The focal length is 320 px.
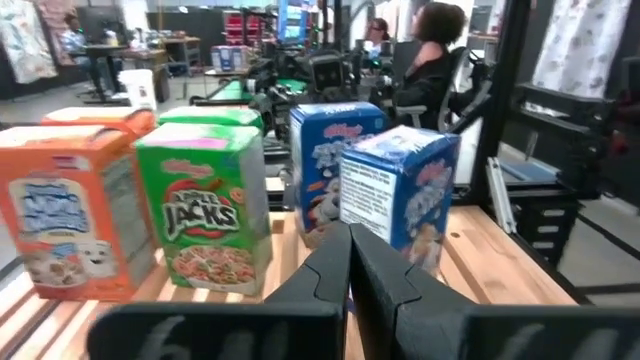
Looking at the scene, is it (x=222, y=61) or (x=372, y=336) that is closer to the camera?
(x=372, y=336)

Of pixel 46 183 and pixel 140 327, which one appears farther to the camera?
pixel 46 183

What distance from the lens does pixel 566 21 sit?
9.271 feet

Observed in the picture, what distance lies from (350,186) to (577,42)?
3.55 m

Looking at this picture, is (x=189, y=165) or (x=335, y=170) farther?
(x=335, y=170)

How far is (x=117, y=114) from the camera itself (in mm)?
257

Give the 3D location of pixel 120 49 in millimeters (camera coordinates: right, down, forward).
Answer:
(-3055, -2019, 4854)

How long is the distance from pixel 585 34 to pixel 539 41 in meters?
0.50

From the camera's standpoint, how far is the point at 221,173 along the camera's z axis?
202 mm

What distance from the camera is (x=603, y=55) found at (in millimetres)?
2580

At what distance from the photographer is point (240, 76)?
1960 millimetres

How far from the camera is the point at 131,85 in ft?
15.24

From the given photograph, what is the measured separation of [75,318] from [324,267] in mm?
247

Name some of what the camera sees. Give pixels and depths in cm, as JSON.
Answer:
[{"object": "orange box", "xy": [73, 216], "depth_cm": 21.3}, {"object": "blue boxes", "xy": [397, 195], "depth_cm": 16.7}, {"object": "green box", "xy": [205, 204], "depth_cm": 21.4}]

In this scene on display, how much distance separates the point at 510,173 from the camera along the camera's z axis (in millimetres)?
3009

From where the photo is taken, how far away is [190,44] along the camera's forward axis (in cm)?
508.2

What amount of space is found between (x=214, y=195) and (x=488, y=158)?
2.016 ft

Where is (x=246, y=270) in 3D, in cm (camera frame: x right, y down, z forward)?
(-5.5, 6.4, 23.6)
